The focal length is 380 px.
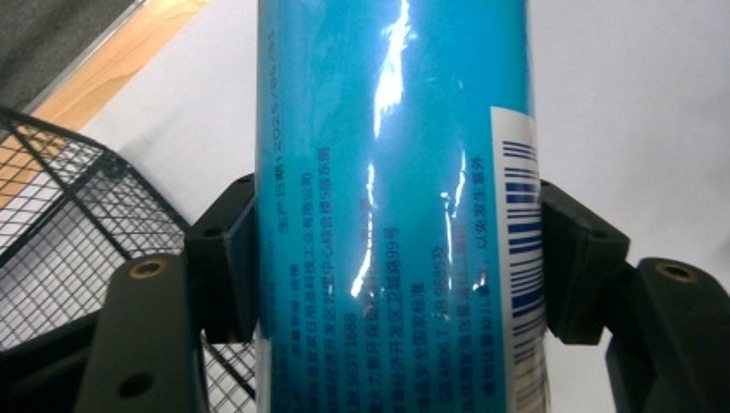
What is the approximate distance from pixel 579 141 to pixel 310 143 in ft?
0.916

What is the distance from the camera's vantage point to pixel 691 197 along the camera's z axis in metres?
0.275

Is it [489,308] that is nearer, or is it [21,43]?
[489,308]

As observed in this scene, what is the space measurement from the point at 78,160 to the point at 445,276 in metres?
0.333

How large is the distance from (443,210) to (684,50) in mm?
348

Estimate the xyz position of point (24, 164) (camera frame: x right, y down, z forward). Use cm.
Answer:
(-27.5, -3.4, 30.0)

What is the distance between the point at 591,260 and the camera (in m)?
0.075

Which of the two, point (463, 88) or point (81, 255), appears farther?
point (81, 255)

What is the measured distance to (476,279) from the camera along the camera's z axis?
0.219 ft

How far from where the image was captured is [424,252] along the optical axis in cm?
6.5

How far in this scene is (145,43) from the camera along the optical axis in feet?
1.092

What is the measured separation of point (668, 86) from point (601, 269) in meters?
0.301

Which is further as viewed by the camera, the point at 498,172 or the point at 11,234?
the point at 11,234

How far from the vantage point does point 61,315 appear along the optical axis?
0.290 meters

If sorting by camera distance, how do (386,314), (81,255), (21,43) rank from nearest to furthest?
1. (386,314)
2. (81,255)
3. (21,43)

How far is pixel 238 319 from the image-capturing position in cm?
8.0

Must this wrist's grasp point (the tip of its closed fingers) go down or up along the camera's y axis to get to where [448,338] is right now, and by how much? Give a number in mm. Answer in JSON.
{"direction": "down", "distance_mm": 21}

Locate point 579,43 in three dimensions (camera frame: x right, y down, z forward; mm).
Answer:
(170, -130, 295)

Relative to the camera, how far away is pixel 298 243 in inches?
2.75

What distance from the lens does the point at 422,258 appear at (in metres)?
0.065

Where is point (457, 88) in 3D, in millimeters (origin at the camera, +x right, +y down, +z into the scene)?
(16, -21, 66)

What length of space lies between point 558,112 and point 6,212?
444 mm

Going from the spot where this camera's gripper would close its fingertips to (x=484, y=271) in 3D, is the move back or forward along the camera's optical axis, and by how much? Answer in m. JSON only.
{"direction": "back", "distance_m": 0.044}

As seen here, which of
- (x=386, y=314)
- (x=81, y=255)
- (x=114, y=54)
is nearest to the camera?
(x=386, y=314)

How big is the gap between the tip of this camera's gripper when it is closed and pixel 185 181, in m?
0.243

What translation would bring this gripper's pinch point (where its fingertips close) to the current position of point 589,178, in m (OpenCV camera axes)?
(0.159, -0.024, 0.168)

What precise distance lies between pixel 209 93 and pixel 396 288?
29.7 centimetres
